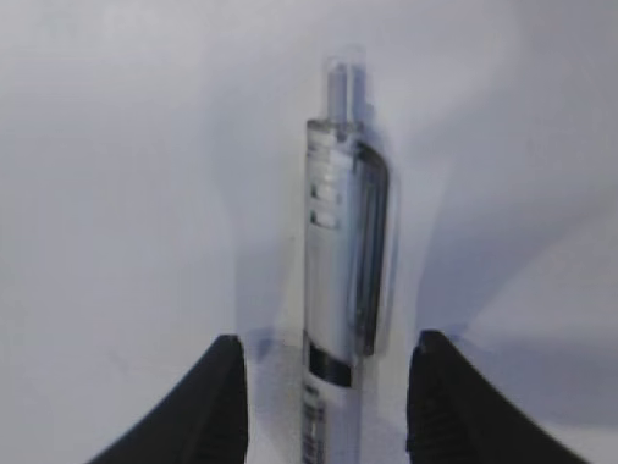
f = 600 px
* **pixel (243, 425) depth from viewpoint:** 11.3 centimetres
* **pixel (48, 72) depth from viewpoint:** 11.9 centimetres
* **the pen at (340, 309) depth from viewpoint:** 11.6 centimetres
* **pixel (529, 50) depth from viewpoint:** 10.8 centimetres
